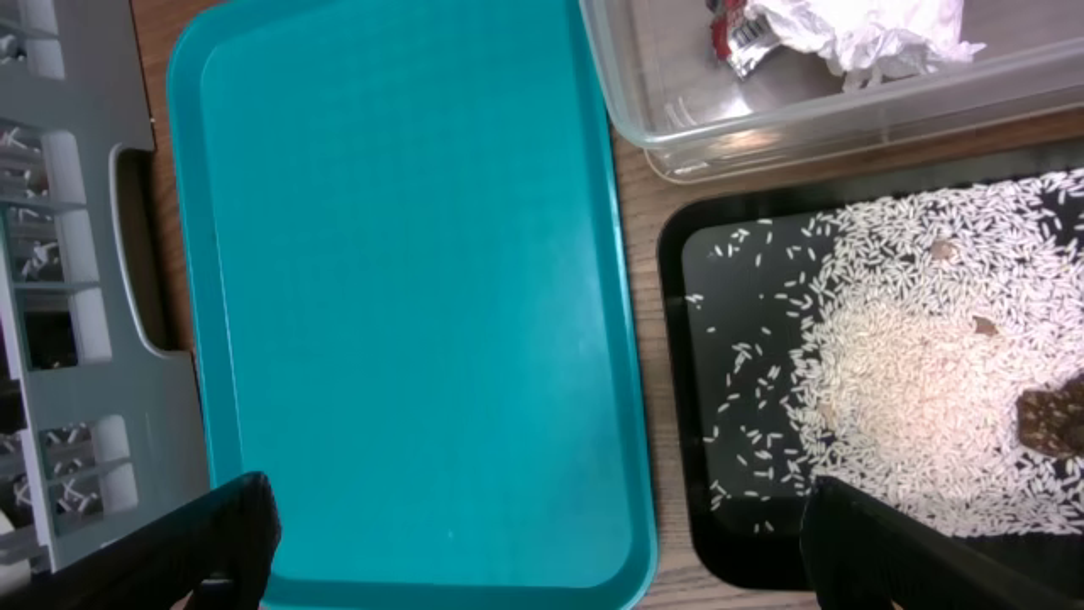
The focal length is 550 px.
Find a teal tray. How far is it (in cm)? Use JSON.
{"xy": [419, 375], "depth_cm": 34.9}
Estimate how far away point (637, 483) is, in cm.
30.8
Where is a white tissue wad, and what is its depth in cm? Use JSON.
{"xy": [883, 39], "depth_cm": 21.6}
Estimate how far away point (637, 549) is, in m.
0.308
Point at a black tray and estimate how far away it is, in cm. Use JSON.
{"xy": [754, 560], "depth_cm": 29.2}
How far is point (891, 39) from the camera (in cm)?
21.4
